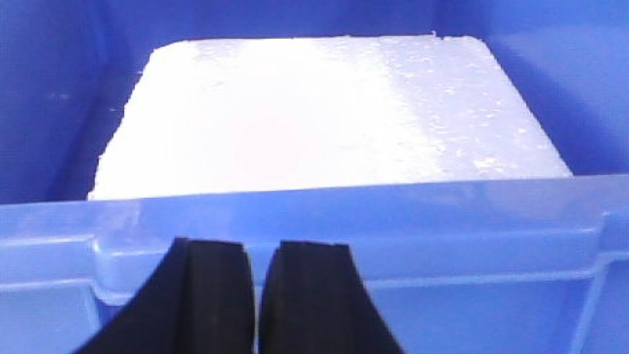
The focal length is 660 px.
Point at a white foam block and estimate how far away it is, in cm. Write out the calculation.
Position in the image: (329, 111)
Edges: (121, 121), (523, 101)
Span in pixels = sqrt((523 - 121)**2 + (121 - 101)**2) = 402 px
Physical span ~ 24.1 cm
Depth = focal length * physical span / span in pixels = 660 * 24.1 / 402 = 39.6 cm
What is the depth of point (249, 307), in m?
0.097
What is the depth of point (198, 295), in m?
0.097
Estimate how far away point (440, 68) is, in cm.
44.1
